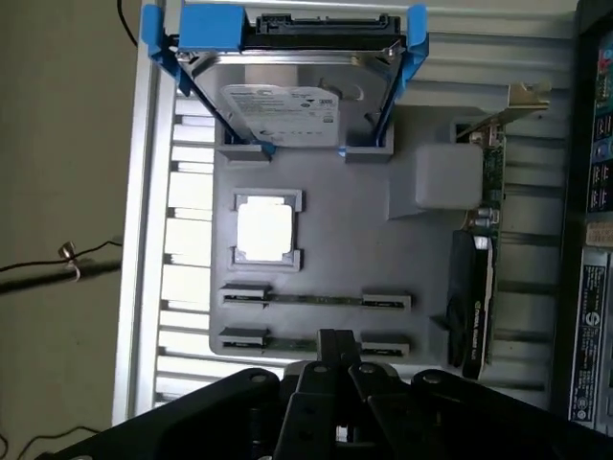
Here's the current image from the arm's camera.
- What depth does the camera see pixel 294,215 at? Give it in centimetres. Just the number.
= 29.2
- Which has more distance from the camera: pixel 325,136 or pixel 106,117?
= pixel 106,117
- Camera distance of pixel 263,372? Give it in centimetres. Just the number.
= 10.8
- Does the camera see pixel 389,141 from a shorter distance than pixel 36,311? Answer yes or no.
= Yes
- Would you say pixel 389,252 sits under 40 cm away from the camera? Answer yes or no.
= Yes
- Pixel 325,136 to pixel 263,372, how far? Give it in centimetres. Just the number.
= 19.0
